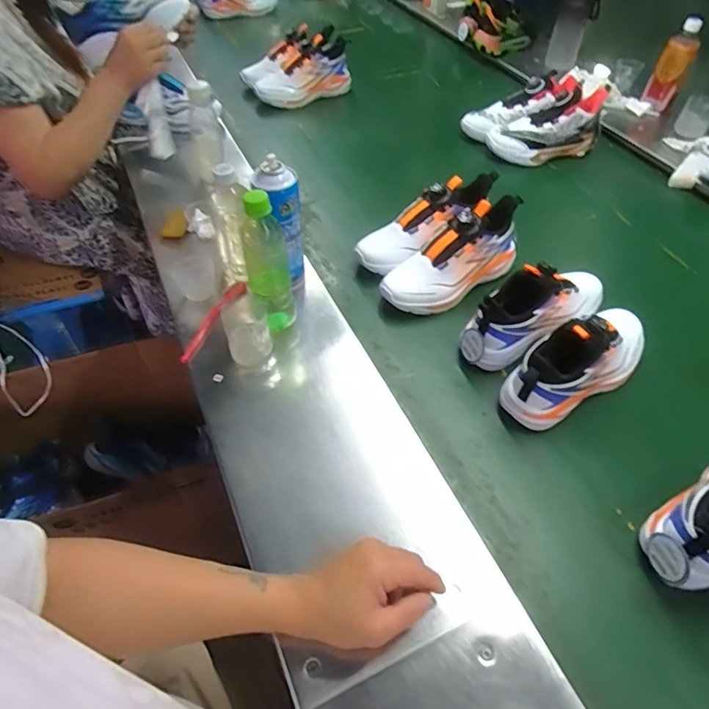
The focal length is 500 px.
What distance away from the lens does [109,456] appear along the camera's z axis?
3.959 feet

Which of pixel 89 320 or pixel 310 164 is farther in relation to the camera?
pixel 89 320

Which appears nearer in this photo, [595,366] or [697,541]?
[697,541]

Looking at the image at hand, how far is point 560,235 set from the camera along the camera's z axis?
103.1 cm

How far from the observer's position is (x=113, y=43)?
36.84 inches

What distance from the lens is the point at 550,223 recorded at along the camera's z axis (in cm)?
103.8

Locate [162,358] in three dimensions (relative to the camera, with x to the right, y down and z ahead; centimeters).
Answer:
(-42.3, 0.9, 109.2)

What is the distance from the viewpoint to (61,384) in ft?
3.465

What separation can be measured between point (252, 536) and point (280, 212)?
420 mm

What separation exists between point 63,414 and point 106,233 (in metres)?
0.411

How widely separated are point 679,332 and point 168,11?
1138 millimetres

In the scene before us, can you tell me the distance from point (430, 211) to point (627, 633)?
62.9 centimetres

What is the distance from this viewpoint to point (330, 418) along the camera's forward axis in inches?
25.90

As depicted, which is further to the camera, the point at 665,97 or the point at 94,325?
the point at 94,325

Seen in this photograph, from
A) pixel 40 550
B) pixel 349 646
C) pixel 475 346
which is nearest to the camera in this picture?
pixel 40 550

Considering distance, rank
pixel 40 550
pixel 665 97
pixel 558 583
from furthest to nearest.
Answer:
pixel 665 97 > pixel 558 583 > pixel 40 550

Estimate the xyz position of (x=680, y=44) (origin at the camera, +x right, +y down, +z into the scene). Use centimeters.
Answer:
(71.1, -67.7, 108.2)

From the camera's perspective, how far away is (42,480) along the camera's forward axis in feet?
3.821

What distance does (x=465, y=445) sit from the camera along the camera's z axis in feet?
2.104

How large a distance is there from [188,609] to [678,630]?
0.489 m

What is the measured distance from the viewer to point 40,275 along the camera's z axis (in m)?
1.050

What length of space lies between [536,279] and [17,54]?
93.5 cm

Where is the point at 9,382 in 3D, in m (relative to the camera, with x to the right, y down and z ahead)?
(-0.696, 0.056, 1.001)
